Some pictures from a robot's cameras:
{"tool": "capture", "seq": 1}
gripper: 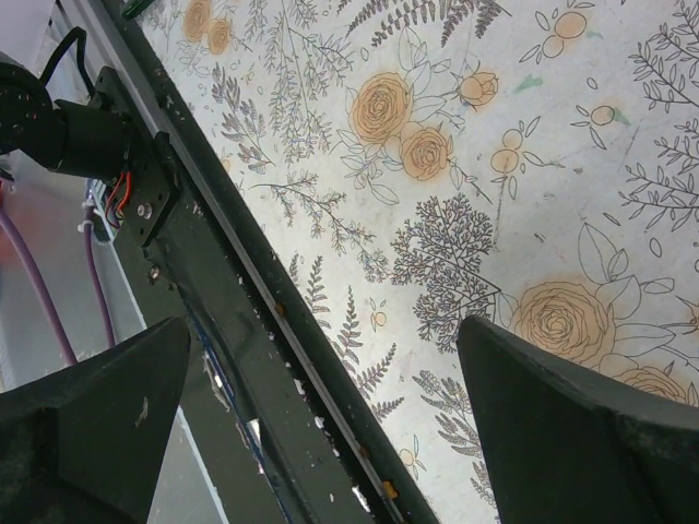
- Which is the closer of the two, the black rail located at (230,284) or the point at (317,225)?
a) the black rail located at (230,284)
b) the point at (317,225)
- b) the point at (317,225)
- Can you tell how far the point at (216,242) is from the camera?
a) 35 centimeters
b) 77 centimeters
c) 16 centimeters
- a) 35 centimeters
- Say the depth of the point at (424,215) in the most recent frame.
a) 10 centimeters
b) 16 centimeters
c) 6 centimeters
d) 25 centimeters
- d) 25 centimeters
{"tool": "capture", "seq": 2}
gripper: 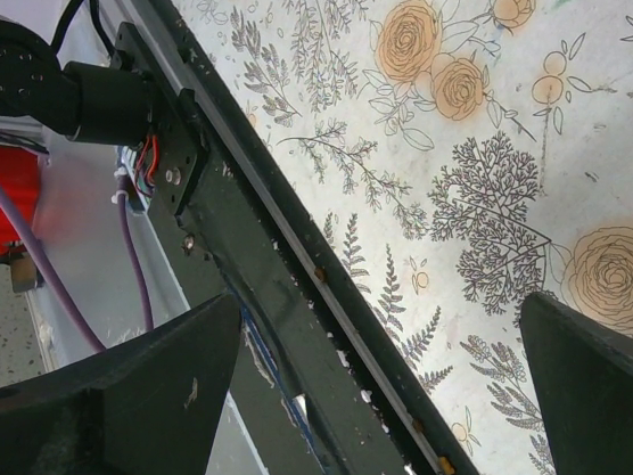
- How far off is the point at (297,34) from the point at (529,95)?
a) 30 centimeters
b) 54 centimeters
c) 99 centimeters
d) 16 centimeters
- d) 16 centimeters
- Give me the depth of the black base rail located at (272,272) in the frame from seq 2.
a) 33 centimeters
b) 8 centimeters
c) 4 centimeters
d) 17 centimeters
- a) 33 centimeters
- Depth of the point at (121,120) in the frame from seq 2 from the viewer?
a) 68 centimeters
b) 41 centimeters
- b) 41 centimeters
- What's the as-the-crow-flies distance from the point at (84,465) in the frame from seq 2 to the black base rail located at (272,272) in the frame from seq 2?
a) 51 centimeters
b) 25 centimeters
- b) 25 centimeters
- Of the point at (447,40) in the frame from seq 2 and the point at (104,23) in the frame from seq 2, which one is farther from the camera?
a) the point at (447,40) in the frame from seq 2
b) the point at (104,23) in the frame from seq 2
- b) the point at (104,23) in the frame from seq 2
